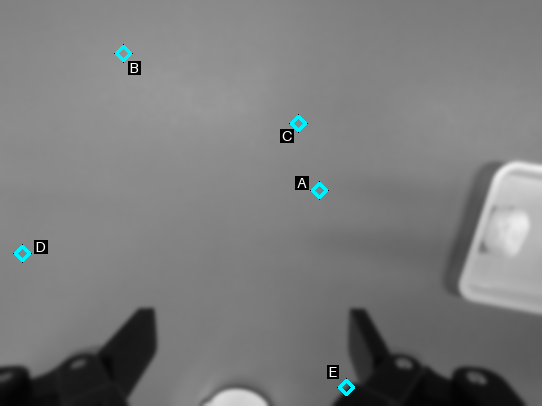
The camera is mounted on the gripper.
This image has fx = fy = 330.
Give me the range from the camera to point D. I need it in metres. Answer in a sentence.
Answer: The depth at point D is 0.679 meters.
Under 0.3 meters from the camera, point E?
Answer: Nope
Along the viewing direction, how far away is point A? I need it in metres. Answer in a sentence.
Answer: Looking through the camera, point A is about 0.603 meters away.
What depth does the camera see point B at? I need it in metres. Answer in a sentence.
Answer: The image puts point B at a depth of 0.578 meters.
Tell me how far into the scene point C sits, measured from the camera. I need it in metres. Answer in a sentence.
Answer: The distance from the camera to point C is 0.582 meters.
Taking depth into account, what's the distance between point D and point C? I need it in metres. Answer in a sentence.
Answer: The distance of point D from point C is about 0.626 meters.
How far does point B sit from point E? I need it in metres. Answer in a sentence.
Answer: distance from point E to point B is roughly 0.781 meters
